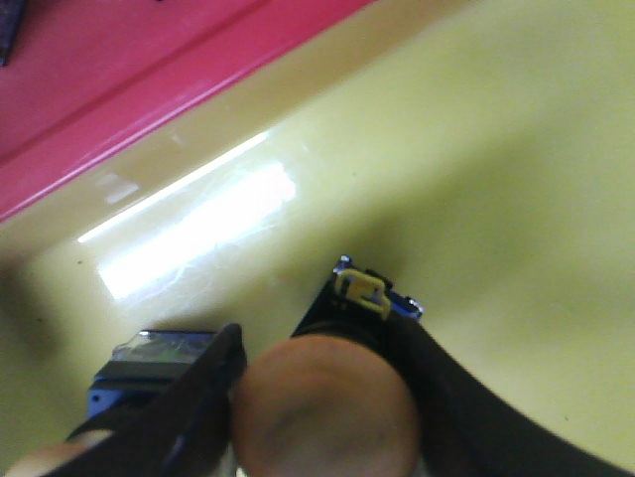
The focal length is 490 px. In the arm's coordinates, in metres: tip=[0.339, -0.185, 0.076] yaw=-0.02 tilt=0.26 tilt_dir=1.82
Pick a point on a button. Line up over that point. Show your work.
Button: at (327, 406)
Going straight down, the gripper lands at: (326, 361)
Gap right in the image ≈ 0.002 m
Gap up in the image ≈ 0.006 m (measured parallel to the ground, though from here the point appears below the landing spot)
Image right, in the arm's axes = (cos(yaw), sin(yaw)) = (cos(-0.02), sin(-0.02)) = (1.000, -0.020)
Image up, in the arm's axes = (-sin(yaw), cos(yaw)) = (0.020, 1.000)
Move = gap right · image right + gap up · image up = 0.002 · (1.000, -0.020) + 0.006 · (0.020, 1.000) = (0.002, 0.006) m
Target = tip + move = (0.339, -0.185) + (0.002, 0.006) = (0.341, -0.179) m
Distance to move = √(0.002² + 0.006²) = 0.006 m
Lined up already (within 0.02 m)? 0.006 < 0.02, so yes
